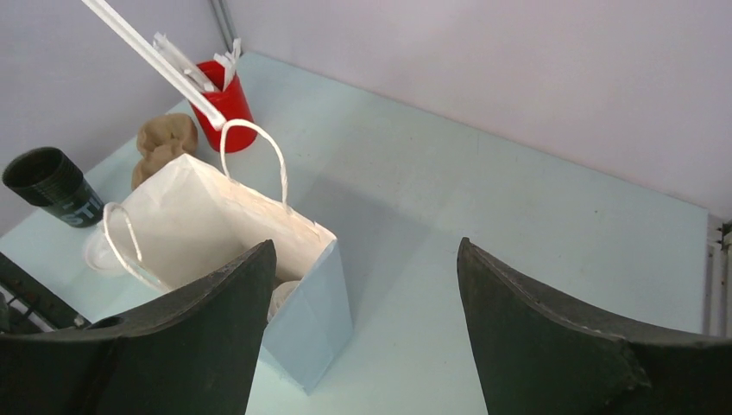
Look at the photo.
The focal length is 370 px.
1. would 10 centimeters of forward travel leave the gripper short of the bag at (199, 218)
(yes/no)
Yes
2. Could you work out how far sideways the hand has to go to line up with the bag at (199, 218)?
Left 21.5 centimeters
